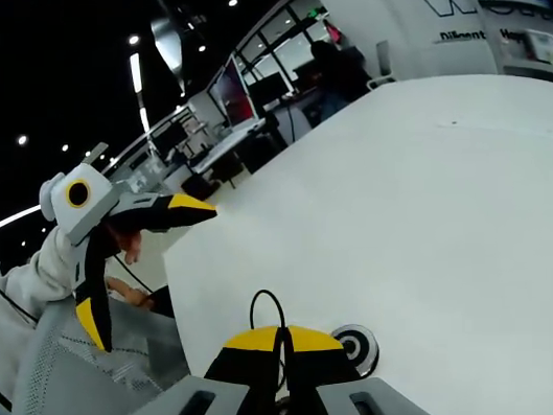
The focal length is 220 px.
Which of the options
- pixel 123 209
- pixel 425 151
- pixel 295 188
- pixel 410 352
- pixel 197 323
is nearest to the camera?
pixel 410 352

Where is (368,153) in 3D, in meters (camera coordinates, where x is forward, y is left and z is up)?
(0.392, -0.176, 0.107)

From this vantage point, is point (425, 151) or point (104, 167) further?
point (104, 167)

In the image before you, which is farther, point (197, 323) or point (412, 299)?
point (197, 323)

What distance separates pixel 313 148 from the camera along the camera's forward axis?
1.862 feet

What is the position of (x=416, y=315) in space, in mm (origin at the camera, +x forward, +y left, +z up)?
(135, -111, -85)

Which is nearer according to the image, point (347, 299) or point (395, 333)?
point (395, 333)

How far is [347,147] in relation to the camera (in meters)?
0.461

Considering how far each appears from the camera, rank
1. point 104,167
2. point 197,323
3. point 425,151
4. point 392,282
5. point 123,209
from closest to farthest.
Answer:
point 392,282
point 123,209
point 197,323
point 425,151
point 104,167

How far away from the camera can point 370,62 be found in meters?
1.823

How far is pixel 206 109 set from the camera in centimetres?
519.8

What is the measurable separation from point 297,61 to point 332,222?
13.266 feet

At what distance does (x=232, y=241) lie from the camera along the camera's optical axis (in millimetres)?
385

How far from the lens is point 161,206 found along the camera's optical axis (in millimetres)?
193

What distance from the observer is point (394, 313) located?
148 mm

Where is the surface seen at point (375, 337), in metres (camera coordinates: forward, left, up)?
(0.141, -0.078, -0.102)

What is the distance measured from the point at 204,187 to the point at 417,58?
11.934 feet

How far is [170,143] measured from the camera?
326.5 cm

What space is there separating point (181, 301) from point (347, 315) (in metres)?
0.270

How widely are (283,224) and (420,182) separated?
21.5 cm

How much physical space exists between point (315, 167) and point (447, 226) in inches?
12.34

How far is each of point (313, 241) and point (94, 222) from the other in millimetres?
261

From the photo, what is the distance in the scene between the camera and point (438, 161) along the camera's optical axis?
0.261 m
